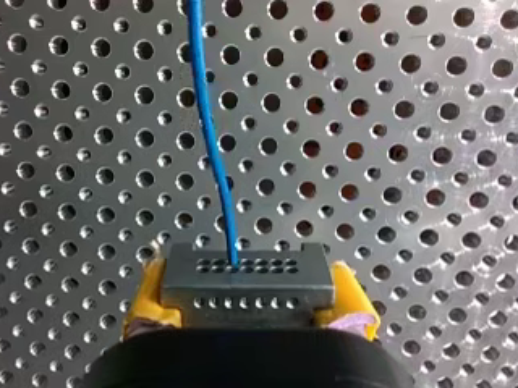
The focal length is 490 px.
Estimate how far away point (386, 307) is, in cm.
25.0
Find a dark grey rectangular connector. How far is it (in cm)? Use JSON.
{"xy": [267, 293], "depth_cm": 11.4}
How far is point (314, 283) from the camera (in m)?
0.11
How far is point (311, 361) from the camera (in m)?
0.08
